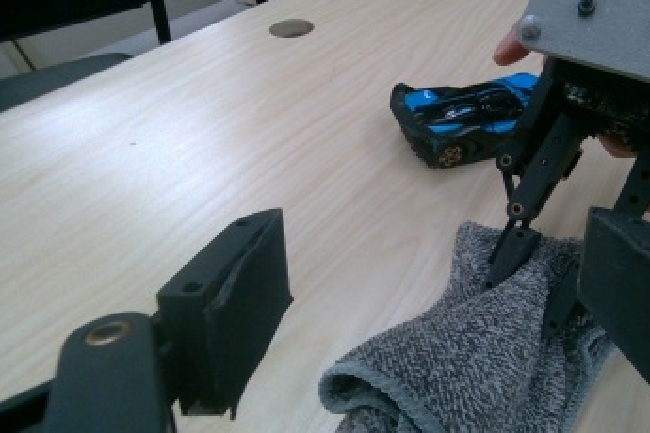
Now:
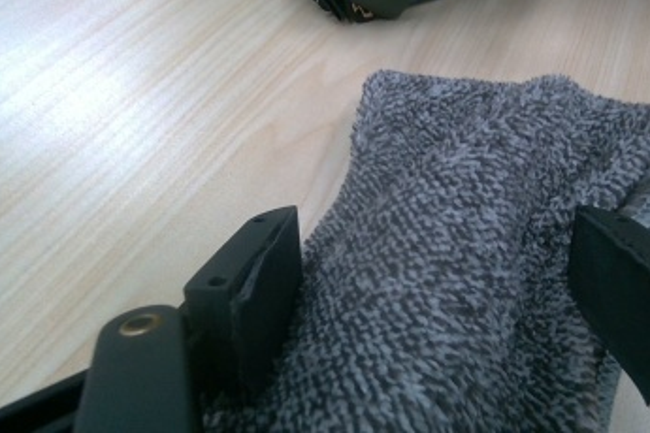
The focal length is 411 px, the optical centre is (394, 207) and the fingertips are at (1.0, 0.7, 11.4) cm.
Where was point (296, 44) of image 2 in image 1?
[397, 178]
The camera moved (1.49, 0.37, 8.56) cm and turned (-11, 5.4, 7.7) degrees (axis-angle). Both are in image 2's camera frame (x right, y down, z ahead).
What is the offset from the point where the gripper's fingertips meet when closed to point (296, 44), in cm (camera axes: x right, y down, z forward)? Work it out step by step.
Match in image 1: (397, 178)
Lens distortion: small
With the camera's turn undone = (397, 178) rotated by (11, -5.4, -7.7) degrees = (348, 99)
Parallax in y = 99 - 44 = 55 px
Pixels from centre = 99 - 207 = -108 px
Depth = (focal length × move down - pixels from centre × move ahead) / parallax = (411 × 0.37 - (-108) × 8.56) / 55 = (152.07 - (-924.48)) / 55 = 1076.55 / 55 = 19.6 cm
Right of the camera = (x - centre x) × depth / focal length = (296 - 394) × 19.6 / 411 = -4.7 cm
Down from the camera = (y - centre y) × depth / focal length = (44 - 207) × 19.6 / 411 = -7.8 cm
From the fingertips = (right, down, depth) - fingertips = (-4.7, -7.8, 19.6) - (1.0, 0.7, 11.4) = (-5.7, -8.5, 8.2) cm
Would closing now pinch that exact spot? no
